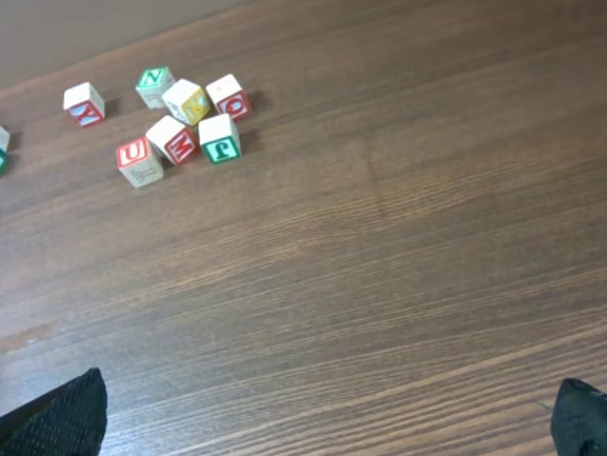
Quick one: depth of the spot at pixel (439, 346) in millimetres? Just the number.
304
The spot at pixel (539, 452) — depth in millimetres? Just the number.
258
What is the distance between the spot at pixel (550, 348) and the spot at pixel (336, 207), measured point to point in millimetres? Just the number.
188
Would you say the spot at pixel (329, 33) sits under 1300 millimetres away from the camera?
yep
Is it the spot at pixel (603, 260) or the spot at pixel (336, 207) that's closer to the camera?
spot at pixel (603, 260)
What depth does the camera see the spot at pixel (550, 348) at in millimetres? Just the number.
286
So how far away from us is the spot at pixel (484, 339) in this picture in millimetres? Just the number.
299
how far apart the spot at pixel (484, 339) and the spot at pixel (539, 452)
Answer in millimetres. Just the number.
71
